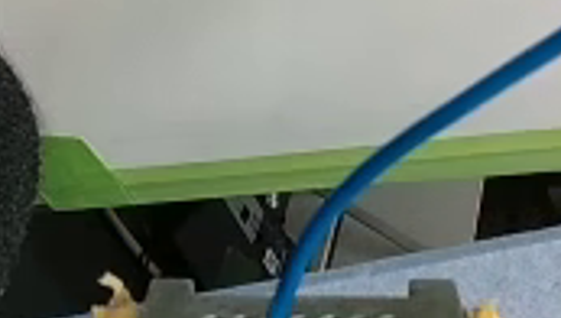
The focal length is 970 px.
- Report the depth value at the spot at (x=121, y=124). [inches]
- 16.3 in
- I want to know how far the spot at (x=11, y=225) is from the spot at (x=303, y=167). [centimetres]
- 12.1 cm
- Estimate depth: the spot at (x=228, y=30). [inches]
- 13.7 in
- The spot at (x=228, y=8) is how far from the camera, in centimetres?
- 33.9 cm
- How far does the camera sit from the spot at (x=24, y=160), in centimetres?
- 40.6 cm
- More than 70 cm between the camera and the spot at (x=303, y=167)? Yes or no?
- no
